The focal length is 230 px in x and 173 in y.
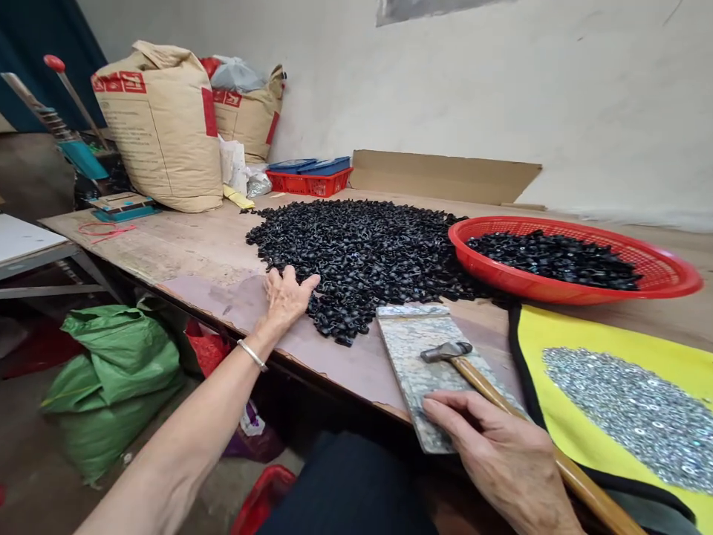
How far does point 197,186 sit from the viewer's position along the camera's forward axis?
2.253ft

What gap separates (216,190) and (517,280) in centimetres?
91.8

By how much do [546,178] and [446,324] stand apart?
82.1 centimetres

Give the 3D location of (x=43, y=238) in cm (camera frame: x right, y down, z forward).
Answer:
(-88.9, -11.2, 46.6)

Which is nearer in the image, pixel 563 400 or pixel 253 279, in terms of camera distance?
pixel 563 400

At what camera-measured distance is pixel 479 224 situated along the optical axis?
0.597 metres

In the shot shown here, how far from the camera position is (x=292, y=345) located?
1.073 feet

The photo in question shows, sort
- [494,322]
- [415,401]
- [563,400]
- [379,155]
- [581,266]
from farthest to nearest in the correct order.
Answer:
[379,155], [581,266], [494,322], [563,400], [415,401]

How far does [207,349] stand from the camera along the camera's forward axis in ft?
1.465

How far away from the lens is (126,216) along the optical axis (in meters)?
0.624

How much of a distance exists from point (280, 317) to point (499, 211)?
3.034 ft

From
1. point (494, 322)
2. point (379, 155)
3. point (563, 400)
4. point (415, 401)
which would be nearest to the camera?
point (415, 401)

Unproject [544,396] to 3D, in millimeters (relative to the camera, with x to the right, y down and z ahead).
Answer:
(193, 184, 316)

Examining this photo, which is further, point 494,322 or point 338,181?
point 338,181

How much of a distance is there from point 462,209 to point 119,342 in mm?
1171

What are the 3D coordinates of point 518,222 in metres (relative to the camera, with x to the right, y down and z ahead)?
(0.337, -0.130, 0.623)

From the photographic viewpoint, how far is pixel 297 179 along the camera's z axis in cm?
91.0

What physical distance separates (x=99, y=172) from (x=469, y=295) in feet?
3.556

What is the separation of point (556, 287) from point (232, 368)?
1.504ft

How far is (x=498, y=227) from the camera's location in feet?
2.034

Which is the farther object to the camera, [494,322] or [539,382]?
[494,322]

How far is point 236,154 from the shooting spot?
788 mm

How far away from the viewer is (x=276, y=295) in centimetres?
34.5
